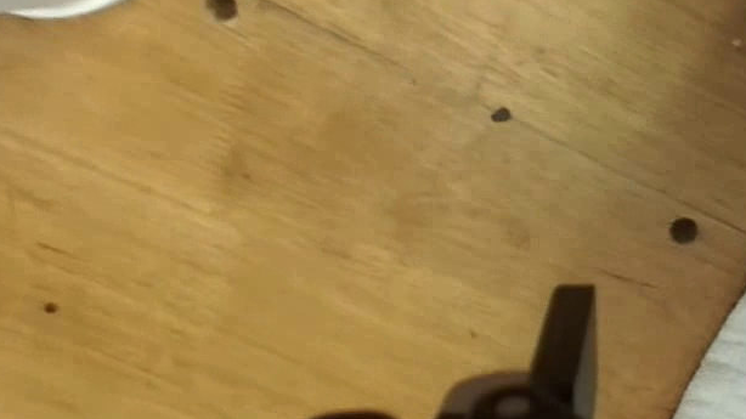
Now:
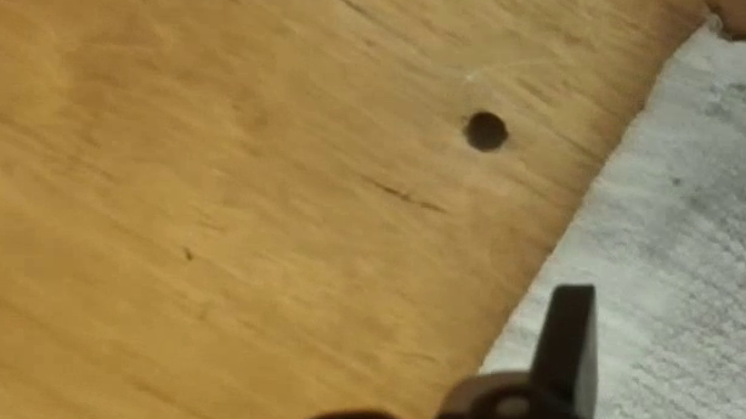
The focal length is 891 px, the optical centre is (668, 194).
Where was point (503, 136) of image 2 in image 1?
[696, 233]
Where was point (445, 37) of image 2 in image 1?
[655, 171]
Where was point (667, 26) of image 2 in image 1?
out of view
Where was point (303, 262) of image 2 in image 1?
hidden
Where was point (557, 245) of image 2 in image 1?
[738, 303]
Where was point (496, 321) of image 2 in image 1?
[695, 358]
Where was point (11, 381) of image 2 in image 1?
out of view
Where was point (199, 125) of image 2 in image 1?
[482, 246]
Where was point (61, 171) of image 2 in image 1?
[383, 287]
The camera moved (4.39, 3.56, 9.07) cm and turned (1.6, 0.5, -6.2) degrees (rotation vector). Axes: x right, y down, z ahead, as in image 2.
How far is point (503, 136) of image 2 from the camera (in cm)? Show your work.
Match in image 1: (696, 233)
Lens distortion: small
With the camera's turn undone = (696, 233) rotated by (-1.6, -0.5, 6.2) degrees = (683, 260)
Shift in x = 683 - 503 = 180 px
Pixels from centre = 683 - 668 = 15 px
Depth = (focal length * move right - pixels from centre * move ahead) / shift = (891 * 4.39 - 15 * 9.07) / 180 = (3911.49 - 136.05) / 180 = 3775.44 / 180 = 21.0 cm
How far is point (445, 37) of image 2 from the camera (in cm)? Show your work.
Match in image 1: (655, 171)
Lens distortion: small
With the camera's turn undone = (655, 171) rotated by (-1.6, -0.5, 6.2) degrees = (648, 194)
Shift in x = 648 - 445 = 203 px
Pixels from centre = 648 - 668 = -20 px
Depth = (focal length * move right - pixels from centre * move ahead) / shift = (891 * 4.39 - (-20) * 9.07) / 203 = (3911.49 - (-181.4)) / 203 = 4092.89 / 203 = 20.2 cm
